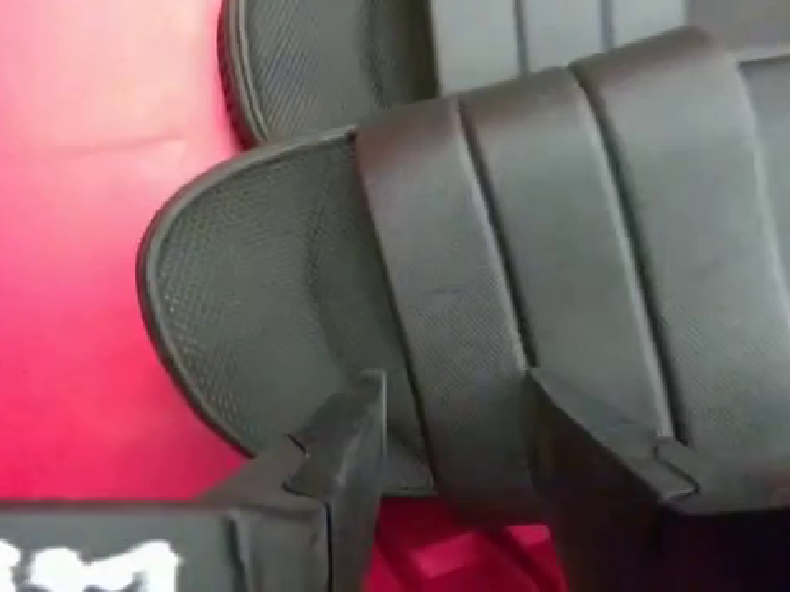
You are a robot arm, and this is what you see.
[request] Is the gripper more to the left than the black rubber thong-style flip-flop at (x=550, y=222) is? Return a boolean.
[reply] True
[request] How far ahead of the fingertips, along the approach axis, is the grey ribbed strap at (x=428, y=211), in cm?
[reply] About 1.0 cm
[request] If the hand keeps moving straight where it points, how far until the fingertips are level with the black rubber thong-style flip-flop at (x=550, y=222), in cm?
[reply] About 0.8 cm
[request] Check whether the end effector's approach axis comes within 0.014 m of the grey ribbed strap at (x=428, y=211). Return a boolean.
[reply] False
